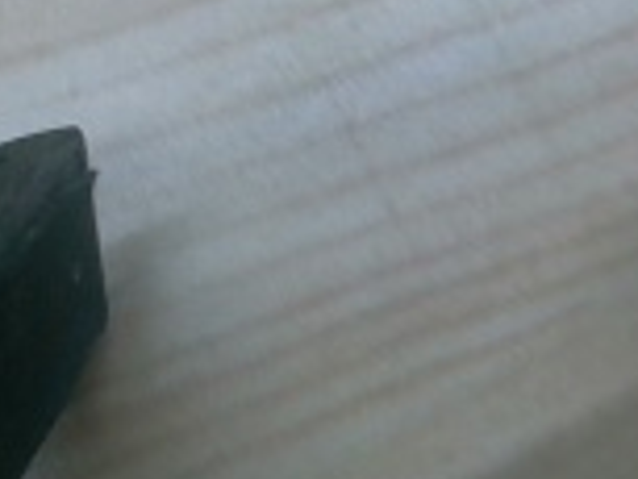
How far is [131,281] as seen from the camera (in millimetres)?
104

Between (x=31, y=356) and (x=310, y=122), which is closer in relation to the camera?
(x=31, y=356)

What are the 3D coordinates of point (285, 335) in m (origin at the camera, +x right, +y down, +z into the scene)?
(-0.003, 0.011, 0.102)

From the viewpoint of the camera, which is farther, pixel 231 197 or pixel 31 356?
pixel 231 197

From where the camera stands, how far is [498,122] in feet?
0.357

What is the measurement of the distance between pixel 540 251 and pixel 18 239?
0.188ft

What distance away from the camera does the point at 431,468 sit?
97 millimetres

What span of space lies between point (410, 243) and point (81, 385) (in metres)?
0.040

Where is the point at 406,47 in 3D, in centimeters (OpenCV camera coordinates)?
(1.1, -2.4, 11.2)

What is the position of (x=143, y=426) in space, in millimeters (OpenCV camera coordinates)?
(-19, 20, 99)

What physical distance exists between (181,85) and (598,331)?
0.057 meters

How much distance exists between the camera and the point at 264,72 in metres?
0.112

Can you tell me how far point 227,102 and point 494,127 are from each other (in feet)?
0.107

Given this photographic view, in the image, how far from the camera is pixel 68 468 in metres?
0.098

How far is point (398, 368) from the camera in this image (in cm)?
10.0

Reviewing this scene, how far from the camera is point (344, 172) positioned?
0.107 m

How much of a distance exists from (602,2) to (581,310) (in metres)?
0.041

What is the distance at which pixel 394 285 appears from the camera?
0.103 meters

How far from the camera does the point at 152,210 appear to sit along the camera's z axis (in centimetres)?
10.7
